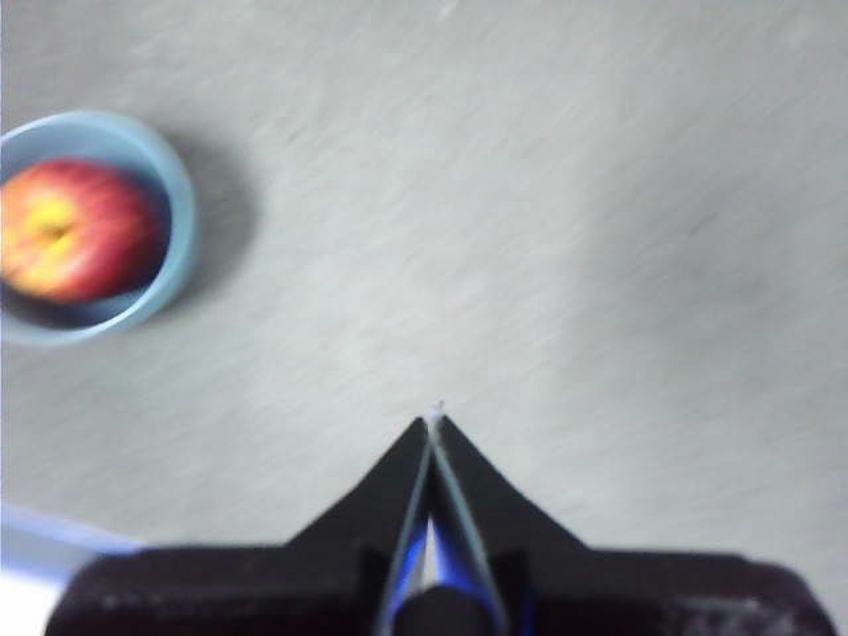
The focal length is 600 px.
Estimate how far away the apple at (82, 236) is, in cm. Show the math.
Real size ~ 7.1 cm
Endpoints: (82, 159), (82, 301)
Size in the image = 301 - 159 = 142 px
Distance = focal length * real size / size in the image = 600 * 7.1 / 142 = 30.0 cm
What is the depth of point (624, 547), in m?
0.32
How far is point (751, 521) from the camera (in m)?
0.33
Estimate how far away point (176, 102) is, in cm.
37.3
